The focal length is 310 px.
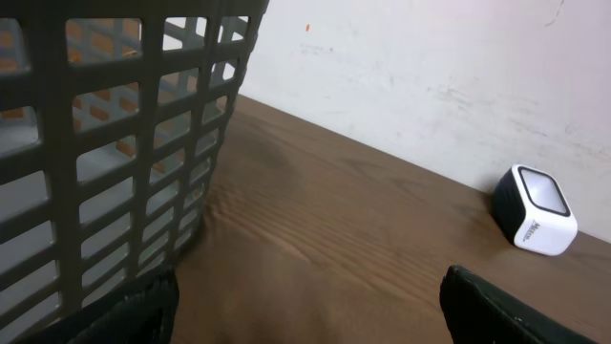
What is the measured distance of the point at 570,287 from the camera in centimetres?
42.5

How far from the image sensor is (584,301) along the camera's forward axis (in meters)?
0.408

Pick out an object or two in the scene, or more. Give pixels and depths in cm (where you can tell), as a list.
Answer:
- barcode scanner (537, 210): 44.5 cm
- basket (105, 143)

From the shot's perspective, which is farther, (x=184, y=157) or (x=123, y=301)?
(x=184, y=157)

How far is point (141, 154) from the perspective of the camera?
139 millimetres

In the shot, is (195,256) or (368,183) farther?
(368,183)

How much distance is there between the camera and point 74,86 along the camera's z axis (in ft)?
0.302

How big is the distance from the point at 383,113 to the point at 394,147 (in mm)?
73

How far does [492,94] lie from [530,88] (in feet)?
0.186

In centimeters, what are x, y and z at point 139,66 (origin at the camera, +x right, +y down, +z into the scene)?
(-6.1, -3.8, 11.1)

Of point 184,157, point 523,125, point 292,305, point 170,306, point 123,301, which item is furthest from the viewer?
point 523,125

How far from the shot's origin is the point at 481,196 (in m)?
0.577

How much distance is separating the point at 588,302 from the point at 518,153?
0.846 ft

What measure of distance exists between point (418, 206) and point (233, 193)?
0.922 feet

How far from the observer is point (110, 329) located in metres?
0.066

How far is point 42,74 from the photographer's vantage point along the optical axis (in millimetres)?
82

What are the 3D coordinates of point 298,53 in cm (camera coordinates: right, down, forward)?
(-1.8, -22.2, 58.3)

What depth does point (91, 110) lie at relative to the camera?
1.026 feet
